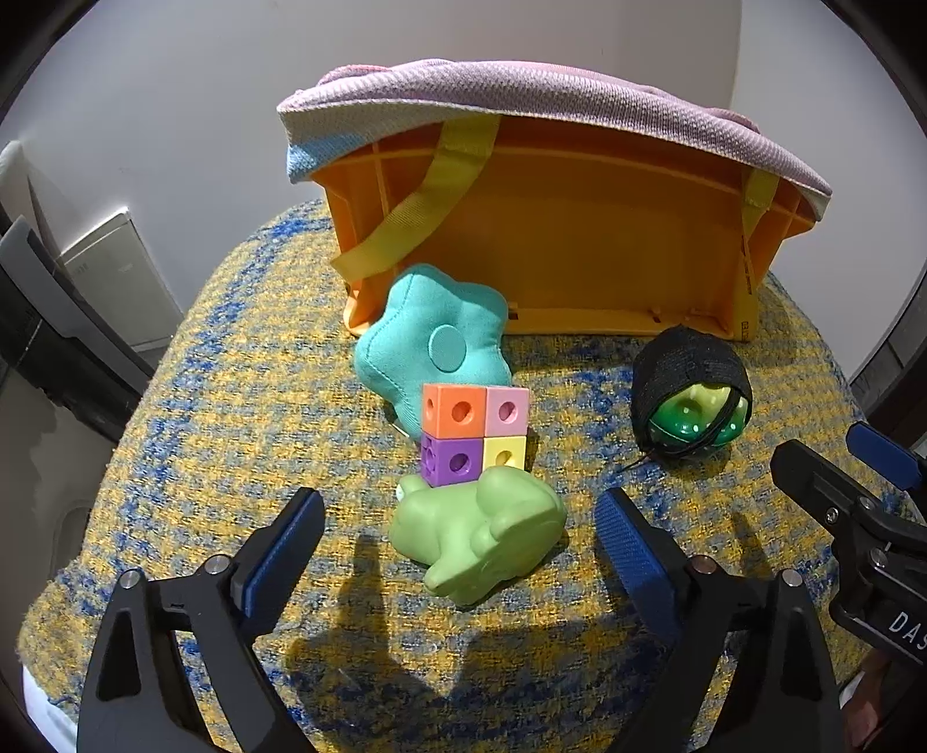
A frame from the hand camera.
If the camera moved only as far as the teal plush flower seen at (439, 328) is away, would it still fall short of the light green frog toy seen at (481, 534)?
no
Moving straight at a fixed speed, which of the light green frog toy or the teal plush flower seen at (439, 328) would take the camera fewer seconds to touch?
the light green frog toy
